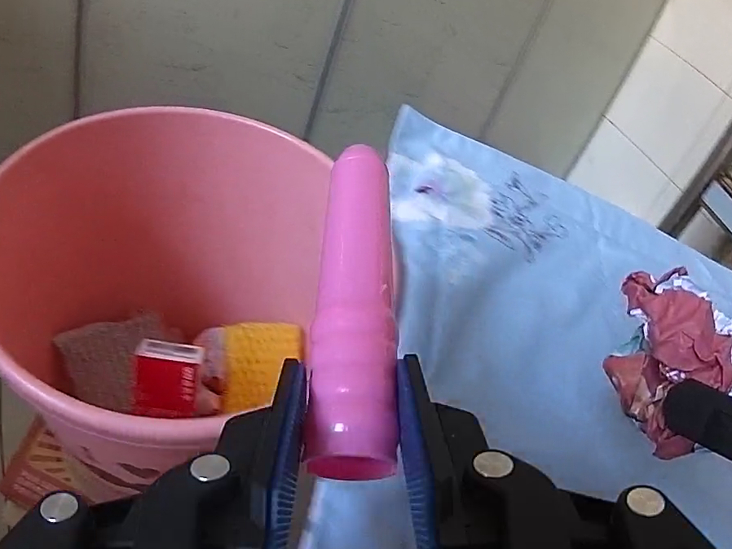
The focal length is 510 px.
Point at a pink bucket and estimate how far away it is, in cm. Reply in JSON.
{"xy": [30, 217], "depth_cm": 25.0}
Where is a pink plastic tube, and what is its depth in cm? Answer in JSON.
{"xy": [350, 314], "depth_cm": 12.5}
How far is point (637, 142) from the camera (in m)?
1.071
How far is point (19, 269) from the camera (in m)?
0.242
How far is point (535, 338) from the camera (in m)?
0.269
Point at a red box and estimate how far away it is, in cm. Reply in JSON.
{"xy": [166, 377], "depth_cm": 28.1}
